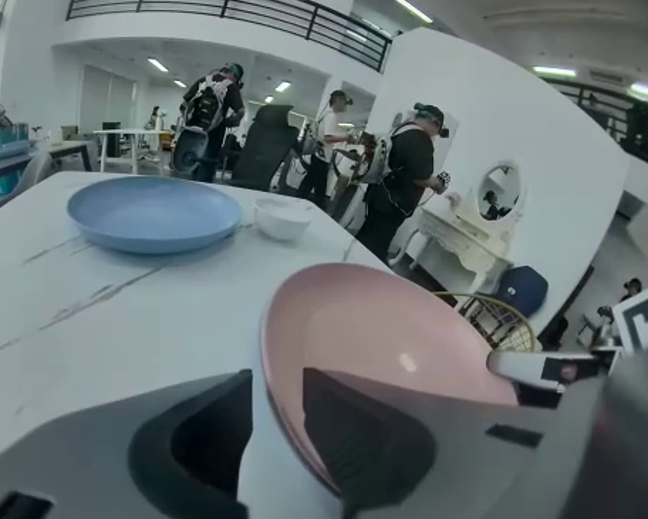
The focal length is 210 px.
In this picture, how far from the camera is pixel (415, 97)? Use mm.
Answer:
2726 millimeters.
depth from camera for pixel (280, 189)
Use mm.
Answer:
3566 millimeters.
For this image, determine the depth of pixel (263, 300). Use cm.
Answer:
21.0 centimeters.
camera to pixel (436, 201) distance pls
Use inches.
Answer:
97.9 inches.
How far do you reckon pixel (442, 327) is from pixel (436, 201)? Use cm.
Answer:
269.2 centimeters.
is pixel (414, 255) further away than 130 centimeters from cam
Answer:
Yes.
